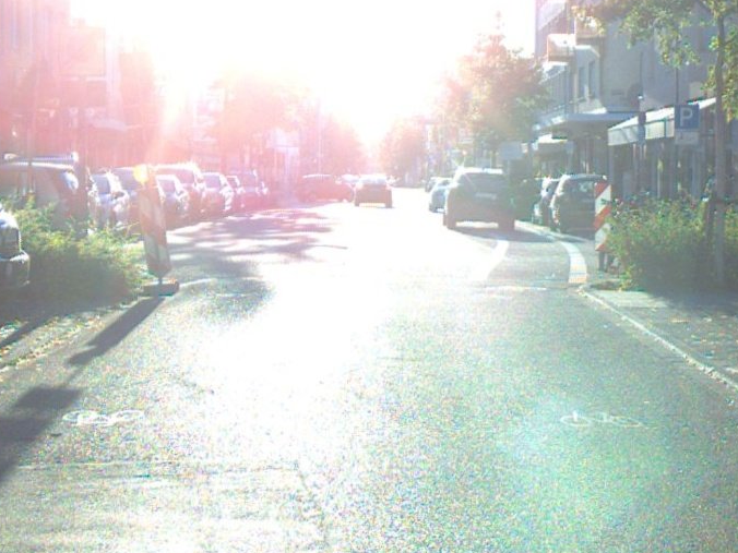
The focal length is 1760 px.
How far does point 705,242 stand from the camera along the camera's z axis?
76.4 ft

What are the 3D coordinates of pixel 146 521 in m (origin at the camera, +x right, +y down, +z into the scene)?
(-0.98, 1.03, 7.92)

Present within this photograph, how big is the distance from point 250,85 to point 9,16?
2827cm

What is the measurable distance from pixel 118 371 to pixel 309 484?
5.10 meters

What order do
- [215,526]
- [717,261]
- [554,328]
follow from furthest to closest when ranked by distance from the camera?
[717,261], [554,328], [215,526]

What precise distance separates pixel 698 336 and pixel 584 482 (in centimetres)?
769

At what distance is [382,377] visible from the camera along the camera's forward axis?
12.8m

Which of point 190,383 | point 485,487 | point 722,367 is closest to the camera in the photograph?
point 485,487

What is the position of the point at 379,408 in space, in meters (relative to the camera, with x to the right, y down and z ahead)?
(0.07, 0.80, 11.25)

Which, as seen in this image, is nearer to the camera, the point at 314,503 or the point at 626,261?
the point at 314,503

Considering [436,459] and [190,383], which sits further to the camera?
[190,383]

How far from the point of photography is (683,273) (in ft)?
75.1

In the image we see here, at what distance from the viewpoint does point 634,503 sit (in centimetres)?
829

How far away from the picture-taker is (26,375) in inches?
529

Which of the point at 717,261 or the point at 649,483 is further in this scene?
the point at 717,261

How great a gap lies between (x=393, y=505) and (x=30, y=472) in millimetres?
2173

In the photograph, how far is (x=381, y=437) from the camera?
10078 millimetres

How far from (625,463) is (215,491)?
2235mm

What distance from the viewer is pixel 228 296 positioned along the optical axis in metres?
21.3

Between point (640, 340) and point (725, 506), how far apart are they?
7725mm

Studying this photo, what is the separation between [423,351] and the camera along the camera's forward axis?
14.7m

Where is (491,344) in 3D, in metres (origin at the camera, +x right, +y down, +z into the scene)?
(1.07, 0.56, 15.42)

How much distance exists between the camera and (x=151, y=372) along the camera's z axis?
13462 millimetres
